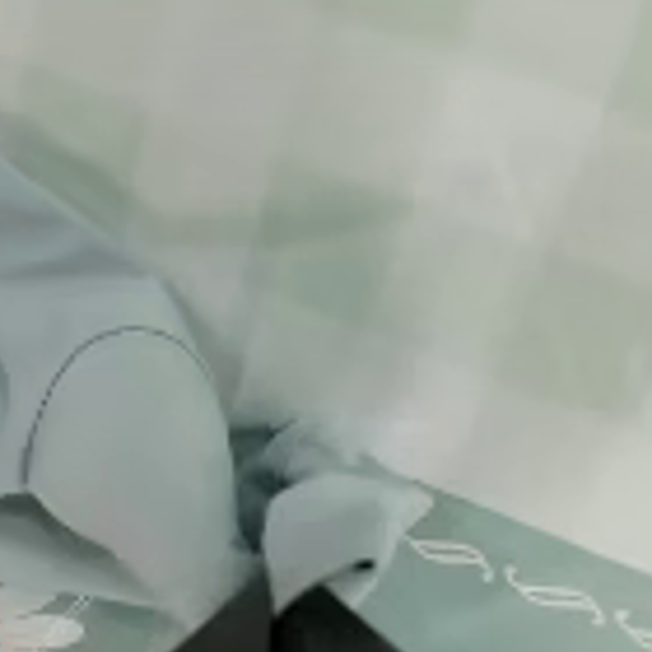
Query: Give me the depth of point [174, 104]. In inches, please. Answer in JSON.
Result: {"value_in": 12.3}
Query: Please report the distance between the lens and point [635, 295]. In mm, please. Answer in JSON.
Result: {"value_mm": 296}
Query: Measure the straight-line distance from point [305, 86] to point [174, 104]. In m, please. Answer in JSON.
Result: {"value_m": 0.040}
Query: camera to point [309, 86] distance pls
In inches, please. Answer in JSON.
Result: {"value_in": 11.8}
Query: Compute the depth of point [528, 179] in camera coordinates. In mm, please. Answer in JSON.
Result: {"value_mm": 294}
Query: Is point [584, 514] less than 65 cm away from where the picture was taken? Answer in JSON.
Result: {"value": true}
